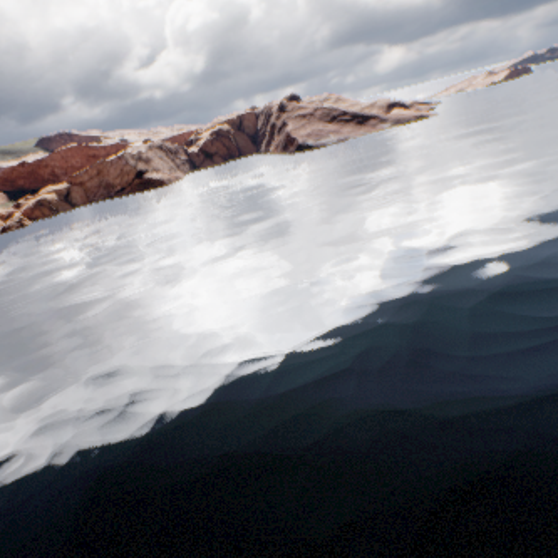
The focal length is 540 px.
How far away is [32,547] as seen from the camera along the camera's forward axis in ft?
39.1

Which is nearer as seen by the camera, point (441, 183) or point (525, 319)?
point (525, 319)

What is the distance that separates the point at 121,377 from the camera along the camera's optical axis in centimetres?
2111

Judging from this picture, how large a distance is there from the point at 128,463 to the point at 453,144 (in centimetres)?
6172

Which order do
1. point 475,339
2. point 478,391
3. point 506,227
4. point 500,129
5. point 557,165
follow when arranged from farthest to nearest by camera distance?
point 500,129 → point 557,165 → point 506,227 → point 475,339 → point 478,391

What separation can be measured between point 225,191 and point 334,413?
204ft

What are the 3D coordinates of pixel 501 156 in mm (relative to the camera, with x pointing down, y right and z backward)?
(-10358, 19281, -52965)

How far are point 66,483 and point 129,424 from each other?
322cm

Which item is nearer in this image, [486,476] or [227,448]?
[486,476]

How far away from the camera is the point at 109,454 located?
1553 cm

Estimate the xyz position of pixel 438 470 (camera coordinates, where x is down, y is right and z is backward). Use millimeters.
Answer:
(4490, 3683, -12629)

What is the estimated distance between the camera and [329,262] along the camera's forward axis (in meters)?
31.4

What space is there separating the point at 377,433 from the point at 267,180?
65327mm

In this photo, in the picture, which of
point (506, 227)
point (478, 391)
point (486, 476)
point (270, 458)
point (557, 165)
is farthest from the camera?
point (557, 165)

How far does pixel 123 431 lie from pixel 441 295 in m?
14.0

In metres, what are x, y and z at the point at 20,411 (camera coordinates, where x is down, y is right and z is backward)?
(5.21, -10.28, -19.73)

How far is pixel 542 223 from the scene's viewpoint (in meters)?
30.5

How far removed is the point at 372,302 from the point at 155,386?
1010 cm

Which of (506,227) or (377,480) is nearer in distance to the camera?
(377,480)

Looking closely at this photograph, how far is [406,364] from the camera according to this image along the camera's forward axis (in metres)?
18.0

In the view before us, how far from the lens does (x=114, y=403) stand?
1901cm

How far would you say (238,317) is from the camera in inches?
1006

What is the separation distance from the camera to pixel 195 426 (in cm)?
1637
